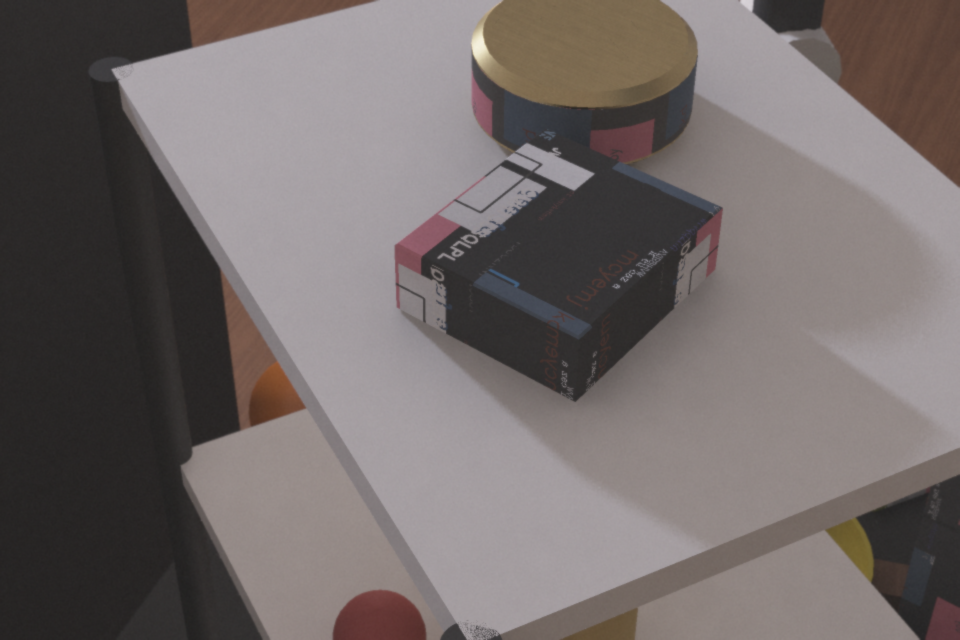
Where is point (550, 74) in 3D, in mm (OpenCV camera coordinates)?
(26, -89, 619)

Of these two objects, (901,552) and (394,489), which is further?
(901,552)

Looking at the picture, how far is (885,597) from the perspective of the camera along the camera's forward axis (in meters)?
1.036

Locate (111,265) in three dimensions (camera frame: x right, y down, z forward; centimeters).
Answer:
(-31.7, -4.7, 146.8)

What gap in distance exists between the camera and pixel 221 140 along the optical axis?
0.647 m

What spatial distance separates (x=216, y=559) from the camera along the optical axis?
3.559ft

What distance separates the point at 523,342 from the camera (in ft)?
1.776

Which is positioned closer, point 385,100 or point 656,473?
point 656,473

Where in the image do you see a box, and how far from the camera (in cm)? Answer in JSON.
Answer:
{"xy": [557, 261], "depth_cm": 55.0}

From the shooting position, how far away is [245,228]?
0.607m

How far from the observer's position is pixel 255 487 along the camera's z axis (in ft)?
2.669

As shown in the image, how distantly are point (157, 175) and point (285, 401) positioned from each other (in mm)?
467

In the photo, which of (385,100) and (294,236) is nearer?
(294,236)

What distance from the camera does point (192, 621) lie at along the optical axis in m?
0.903

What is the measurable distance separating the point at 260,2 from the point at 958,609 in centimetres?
210.5

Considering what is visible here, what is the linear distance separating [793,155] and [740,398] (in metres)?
0.135

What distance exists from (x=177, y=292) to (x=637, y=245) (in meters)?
1.091

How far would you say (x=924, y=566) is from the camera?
0.921 metres
